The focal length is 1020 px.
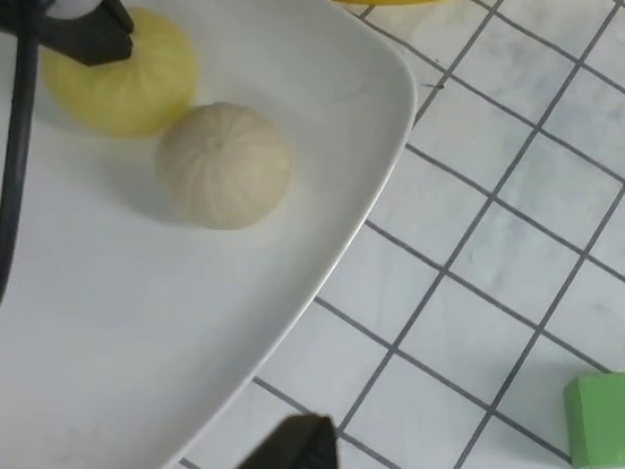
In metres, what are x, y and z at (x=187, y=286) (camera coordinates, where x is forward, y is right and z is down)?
(0.438, -0.050, 0.021)

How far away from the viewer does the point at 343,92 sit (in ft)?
1.496

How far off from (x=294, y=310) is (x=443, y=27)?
0.156m

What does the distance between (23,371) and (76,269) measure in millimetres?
44

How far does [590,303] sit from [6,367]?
237 millimetres

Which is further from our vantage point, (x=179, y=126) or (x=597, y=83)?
(x=597, y=83)

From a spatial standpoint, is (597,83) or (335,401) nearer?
(335,401)

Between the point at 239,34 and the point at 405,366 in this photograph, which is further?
the point at 239,34

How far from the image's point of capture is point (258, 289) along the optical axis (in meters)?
0.435

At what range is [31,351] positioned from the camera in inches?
17.05

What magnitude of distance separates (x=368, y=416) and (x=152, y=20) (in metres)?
0.186

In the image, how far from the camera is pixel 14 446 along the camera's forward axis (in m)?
0.422

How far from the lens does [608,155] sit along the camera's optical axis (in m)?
0.452

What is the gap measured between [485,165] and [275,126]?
93mm

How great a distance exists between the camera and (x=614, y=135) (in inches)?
17.92

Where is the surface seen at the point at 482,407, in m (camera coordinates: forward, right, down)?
(0.419, 0.069, 0.071)

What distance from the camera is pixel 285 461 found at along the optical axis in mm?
104

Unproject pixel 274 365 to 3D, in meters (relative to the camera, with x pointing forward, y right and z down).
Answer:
(0.428, -0.015, 0.053)

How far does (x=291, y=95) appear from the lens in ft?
1.511

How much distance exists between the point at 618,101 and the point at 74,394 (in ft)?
0.871

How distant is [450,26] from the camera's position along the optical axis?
47.7 cm
